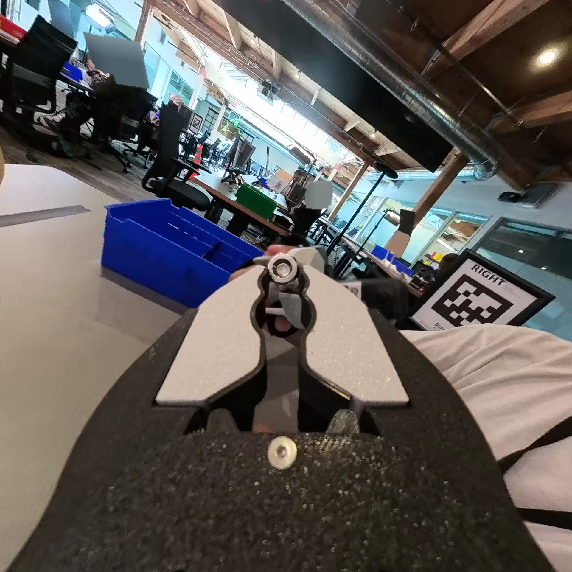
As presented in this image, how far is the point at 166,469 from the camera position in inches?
1.83

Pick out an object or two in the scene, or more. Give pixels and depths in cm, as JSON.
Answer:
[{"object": "framed black-and-white marker board", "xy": [476, 297], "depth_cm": 75.3}, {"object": "silver bolt", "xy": [282, 270], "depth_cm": 13.7}, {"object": "pale table", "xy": [46, 309], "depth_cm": 28.5}, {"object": "blue divided bin", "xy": [161, 247], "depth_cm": 37.3}]

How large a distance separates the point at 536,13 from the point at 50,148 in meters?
4.733

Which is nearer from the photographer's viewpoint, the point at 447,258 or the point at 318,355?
the point at 318,355

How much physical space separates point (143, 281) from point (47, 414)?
9.28 inches

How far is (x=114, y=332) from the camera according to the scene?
1.010 ft

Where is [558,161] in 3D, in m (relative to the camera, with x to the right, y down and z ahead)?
(3.646, -1.667, 3.208)

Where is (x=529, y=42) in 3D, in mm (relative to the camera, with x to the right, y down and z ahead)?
(2408, -2411, 2375)

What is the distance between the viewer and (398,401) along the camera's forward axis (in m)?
0.062

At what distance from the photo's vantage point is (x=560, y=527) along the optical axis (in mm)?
245

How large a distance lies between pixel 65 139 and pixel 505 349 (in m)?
4.075

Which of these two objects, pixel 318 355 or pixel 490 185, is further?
pixel 490 185

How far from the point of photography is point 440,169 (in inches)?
180.59

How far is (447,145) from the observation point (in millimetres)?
3800

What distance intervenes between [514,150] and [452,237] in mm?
1610

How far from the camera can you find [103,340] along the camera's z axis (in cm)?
29.1

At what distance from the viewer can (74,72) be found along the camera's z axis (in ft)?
8.100

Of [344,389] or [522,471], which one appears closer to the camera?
[344,389]
